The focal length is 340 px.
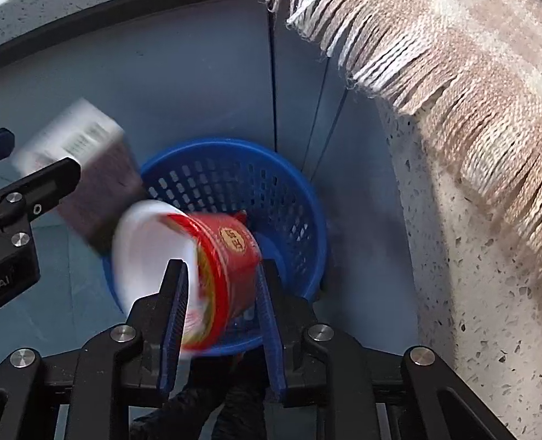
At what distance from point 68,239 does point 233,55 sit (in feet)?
3.038

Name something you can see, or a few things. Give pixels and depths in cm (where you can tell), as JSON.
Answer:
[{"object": "blue basket", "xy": [282, 169], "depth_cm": 39.9}, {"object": "red cup", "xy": [222, 256]}]

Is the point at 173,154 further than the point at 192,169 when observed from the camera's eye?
No

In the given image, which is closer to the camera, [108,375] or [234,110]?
[108,375]

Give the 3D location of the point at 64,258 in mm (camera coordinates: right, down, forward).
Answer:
(-641, 138, 915)

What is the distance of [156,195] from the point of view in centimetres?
43.3

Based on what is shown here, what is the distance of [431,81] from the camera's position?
0.083 metres

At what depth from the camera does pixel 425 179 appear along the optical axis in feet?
0.323

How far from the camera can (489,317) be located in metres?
0.087

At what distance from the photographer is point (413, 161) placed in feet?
0.345

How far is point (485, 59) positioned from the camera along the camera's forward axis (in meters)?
0.079

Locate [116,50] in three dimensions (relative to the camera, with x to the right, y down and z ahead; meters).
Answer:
(-0.114, -0.127, 0.210)

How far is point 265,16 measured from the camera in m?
0.208

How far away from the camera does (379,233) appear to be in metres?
0.235

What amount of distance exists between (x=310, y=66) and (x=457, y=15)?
217 mm

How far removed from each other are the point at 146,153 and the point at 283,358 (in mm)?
404

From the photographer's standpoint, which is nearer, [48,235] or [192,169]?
[192,169]

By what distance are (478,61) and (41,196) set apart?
16.6cm
